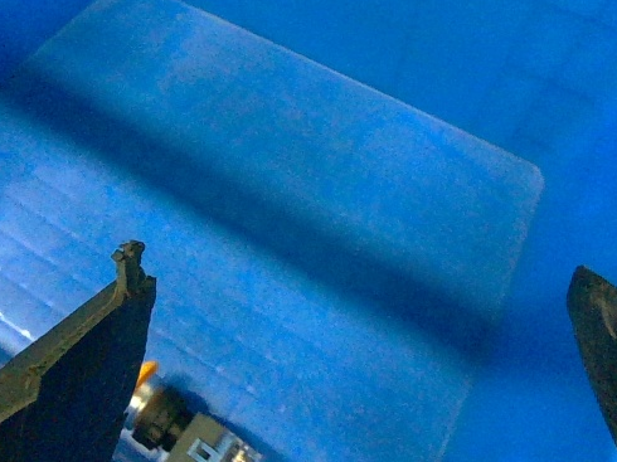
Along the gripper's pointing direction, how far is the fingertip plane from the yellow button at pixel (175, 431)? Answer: 7.3 cm
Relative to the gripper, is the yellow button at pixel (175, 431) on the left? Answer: yes
